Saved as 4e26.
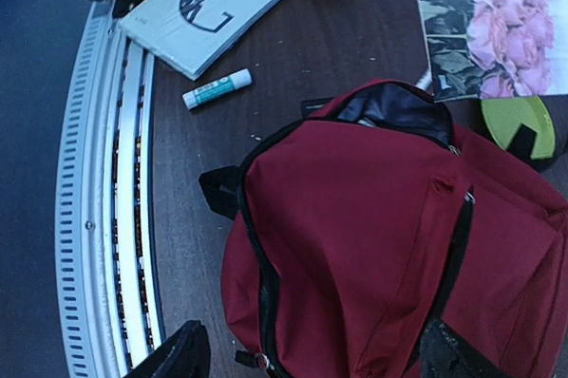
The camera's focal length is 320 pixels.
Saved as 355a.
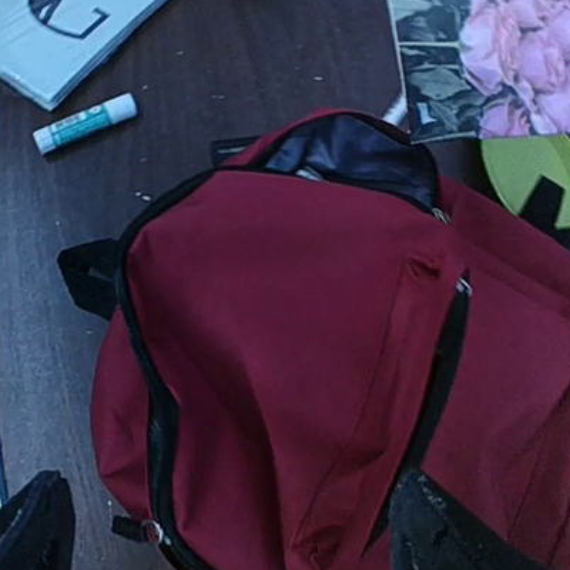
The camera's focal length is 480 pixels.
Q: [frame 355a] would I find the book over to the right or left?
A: left
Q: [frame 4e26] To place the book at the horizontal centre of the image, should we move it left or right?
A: right
